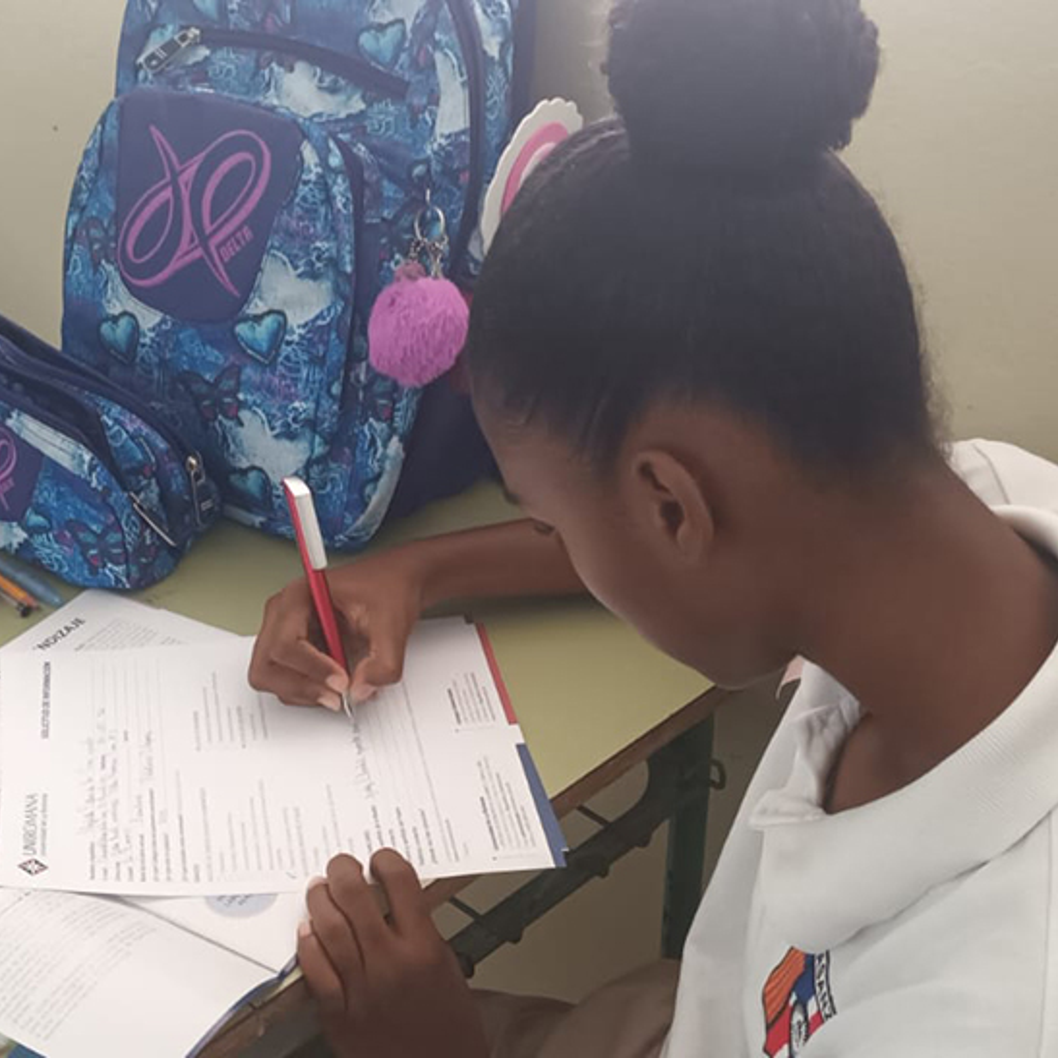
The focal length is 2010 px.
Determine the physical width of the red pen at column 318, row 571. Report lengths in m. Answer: 0.011
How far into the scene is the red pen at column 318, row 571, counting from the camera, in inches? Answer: 41.4
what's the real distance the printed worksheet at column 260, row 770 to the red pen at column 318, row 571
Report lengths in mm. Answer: 114
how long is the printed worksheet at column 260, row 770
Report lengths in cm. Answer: 26.4
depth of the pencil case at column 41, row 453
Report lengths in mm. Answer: 1141
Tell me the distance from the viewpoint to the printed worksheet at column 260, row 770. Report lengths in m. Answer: 1.000
